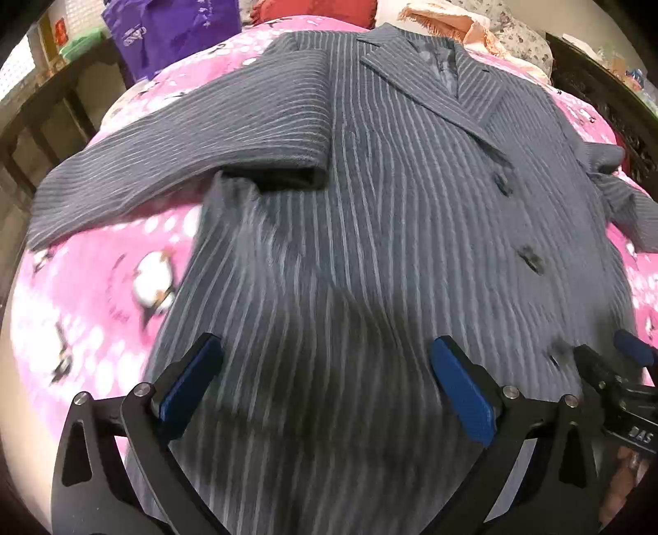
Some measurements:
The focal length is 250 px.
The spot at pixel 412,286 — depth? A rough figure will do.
13 cm.
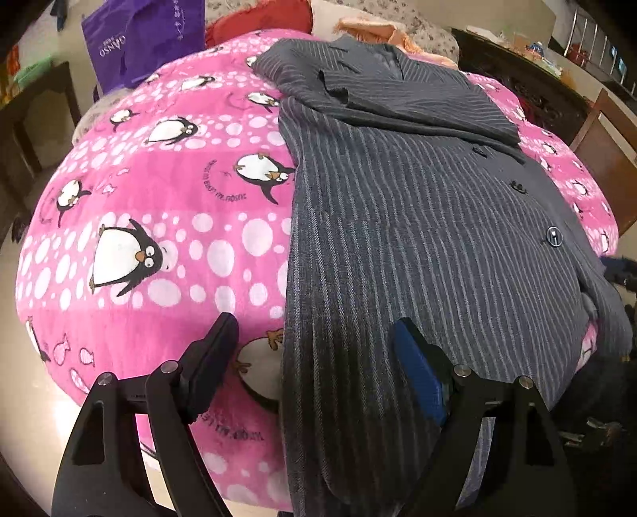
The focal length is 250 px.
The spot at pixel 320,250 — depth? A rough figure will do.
13 cm.
